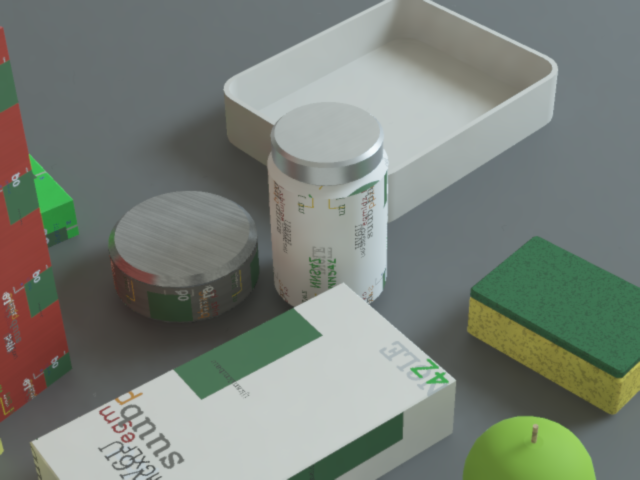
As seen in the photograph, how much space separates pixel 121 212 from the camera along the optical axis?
80.2 centimetres

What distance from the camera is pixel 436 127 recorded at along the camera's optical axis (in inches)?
33.91

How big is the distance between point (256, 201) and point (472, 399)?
0.689 ft

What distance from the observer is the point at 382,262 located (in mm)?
718

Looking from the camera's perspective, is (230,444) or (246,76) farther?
(246,76)

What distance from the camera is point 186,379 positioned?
63.4cm

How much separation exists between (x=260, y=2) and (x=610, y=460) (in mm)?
506

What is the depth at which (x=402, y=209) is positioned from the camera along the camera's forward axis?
0.791m

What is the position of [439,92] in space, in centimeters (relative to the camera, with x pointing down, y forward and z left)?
(-10.3, 89.4, -8.3)

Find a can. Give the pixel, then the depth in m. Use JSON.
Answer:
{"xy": [184, 256], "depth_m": 0.714}

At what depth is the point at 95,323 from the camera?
725mm

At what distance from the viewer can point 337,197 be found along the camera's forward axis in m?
0.665

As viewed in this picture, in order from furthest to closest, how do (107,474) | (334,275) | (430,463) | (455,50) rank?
(455,50)
(334,275)
(430,463)
(107,474)

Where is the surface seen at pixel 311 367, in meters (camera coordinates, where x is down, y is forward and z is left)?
(0.064, 0.639, 0.004)

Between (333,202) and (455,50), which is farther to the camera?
(455,50)

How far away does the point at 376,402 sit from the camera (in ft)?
2.033

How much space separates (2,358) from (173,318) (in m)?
0.105

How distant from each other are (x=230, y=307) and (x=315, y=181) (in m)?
0.104

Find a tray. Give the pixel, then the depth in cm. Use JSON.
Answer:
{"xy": [407, 90], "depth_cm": 89.7}
